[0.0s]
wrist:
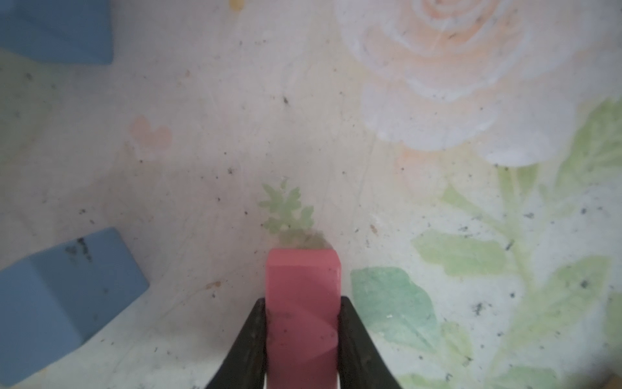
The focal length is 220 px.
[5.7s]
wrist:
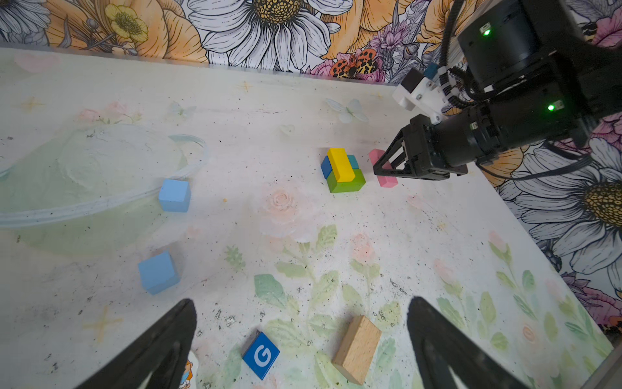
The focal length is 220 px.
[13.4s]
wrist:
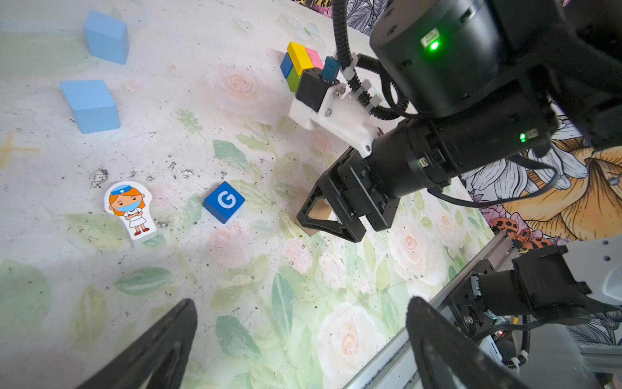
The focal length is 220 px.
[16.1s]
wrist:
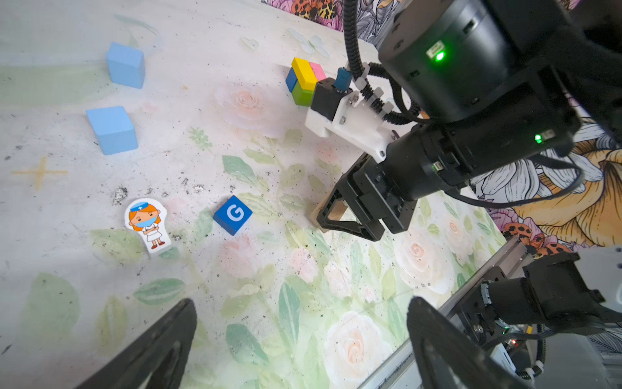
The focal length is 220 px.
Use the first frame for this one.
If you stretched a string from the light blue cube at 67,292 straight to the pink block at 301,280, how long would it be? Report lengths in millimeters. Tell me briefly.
Somewhere around 73 millimeters.
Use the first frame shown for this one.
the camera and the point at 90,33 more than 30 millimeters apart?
yes
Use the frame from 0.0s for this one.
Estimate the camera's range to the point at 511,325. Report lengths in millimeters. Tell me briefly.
Looks like 104 millimeters.
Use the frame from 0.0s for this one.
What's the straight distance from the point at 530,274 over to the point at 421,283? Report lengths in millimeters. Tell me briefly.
52 millimeters or so.
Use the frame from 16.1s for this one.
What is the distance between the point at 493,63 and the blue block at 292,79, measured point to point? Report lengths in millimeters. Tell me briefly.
About 341 millimeters apart.
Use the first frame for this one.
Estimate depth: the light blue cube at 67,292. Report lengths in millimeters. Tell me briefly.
67 millimeters from the camera.
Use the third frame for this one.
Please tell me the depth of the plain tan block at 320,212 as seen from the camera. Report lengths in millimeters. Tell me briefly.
It's 253 millimeters away.
